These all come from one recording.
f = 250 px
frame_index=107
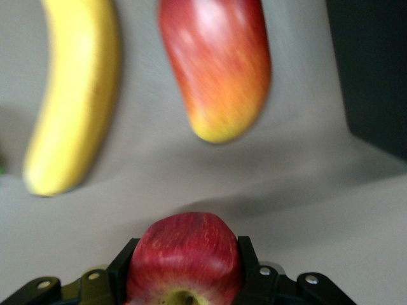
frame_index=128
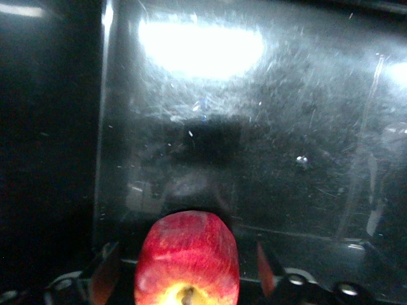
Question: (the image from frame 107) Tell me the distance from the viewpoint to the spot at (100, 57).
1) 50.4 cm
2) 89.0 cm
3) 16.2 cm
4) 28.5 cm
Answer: 3) 16.2 cm

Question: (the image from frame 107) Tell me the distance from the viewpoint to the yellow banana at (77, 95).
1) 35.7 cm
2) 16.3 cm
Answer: 2) 16.3 cm

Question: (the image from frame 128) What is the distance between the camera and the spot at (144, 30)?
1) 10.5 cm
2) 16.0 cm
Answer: 2) 16.0 cm

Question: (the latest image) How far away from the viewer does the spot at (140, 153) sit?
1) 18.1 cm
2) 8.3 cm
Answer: 1) 18.1 cm

